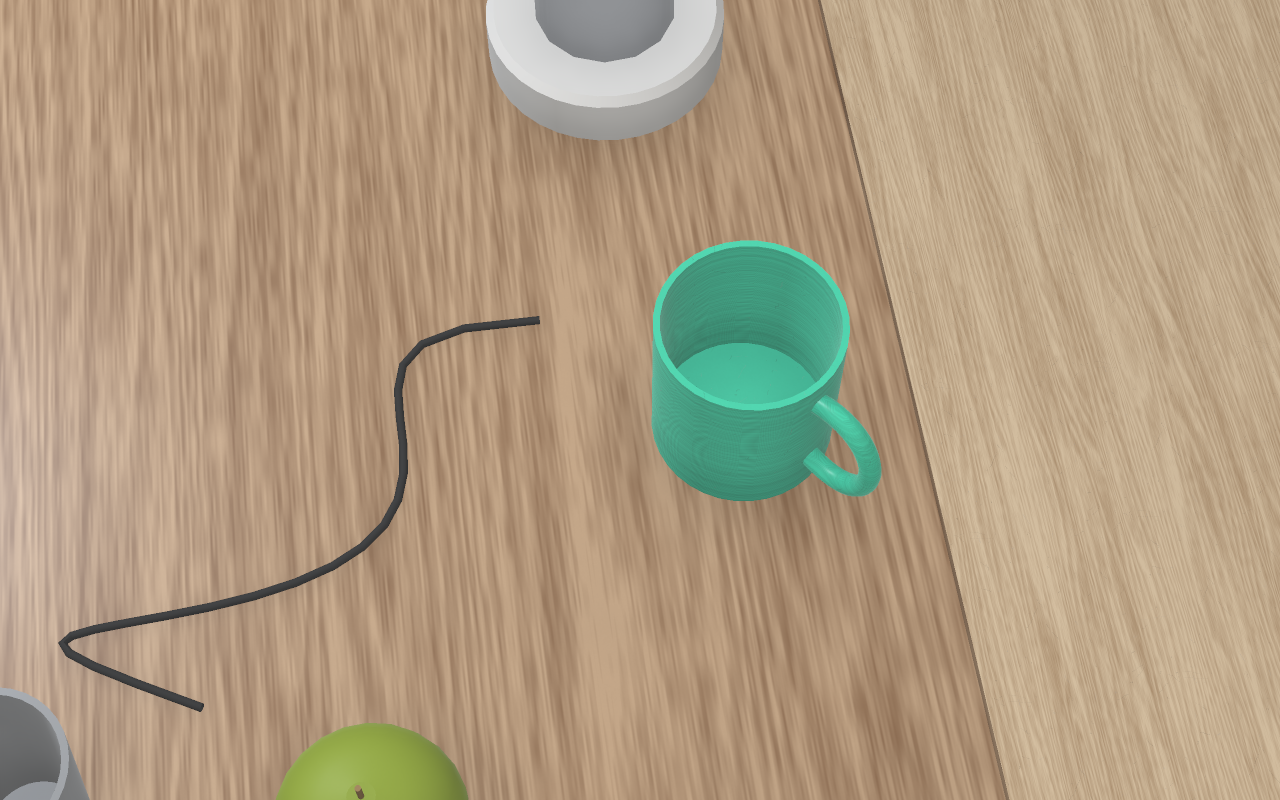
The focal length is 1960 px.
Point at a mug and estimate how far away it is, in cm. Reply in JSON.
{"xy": [754, 354], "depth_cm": 92.9}
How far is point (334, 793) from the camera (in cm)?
75.8
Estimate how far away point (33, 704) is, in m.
0.76
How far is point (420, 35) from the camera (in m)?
1.02
